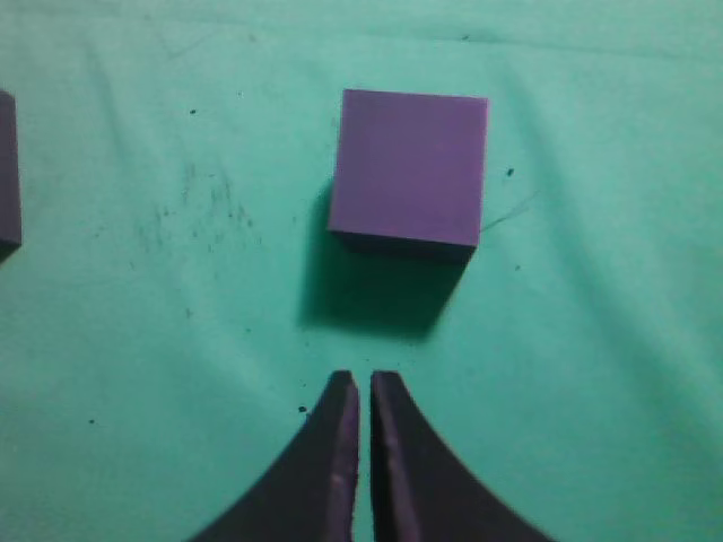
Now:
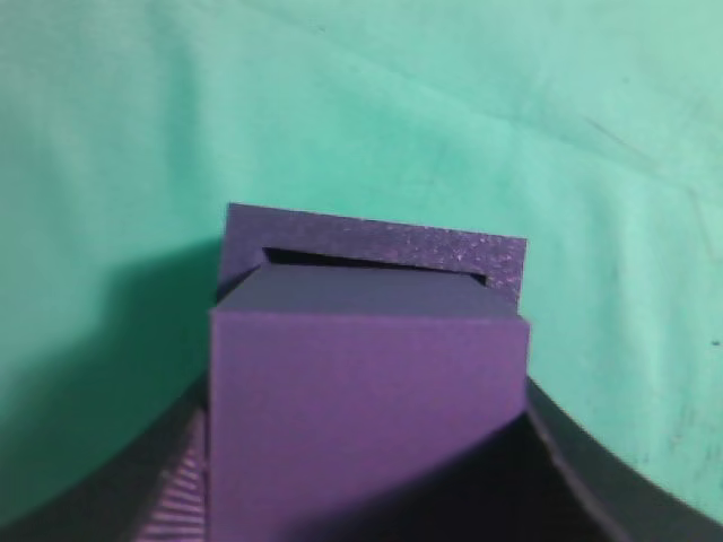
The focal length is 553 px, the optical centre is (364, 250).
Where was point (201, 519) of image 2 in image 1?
on the gripper
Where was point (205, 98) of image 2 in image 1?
out of view
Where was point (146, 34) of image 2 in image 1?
out of view
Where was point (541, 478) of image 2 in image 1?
on the gripper
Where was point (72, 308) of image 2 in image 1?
out of view
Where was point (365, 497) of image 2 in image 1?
out of view
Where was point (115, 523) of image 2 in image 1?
on the gripper
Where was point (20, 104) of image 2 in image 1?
out of view
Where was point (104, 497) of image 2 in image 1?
on the gripper
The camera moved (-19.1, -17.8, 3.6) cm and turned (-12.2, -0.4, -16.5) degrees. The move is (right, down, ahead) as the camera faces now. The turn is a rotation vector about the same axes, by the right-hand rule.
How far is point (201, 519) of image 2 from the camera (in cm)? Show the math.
In image 1: it moves with the camera, so can't triangulate
Depth ≈ 7.5 cm
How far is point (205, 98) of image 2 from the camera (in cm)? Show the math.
In image 1: out of view, so can't triangulate
Depth ≈ 24.0 cm
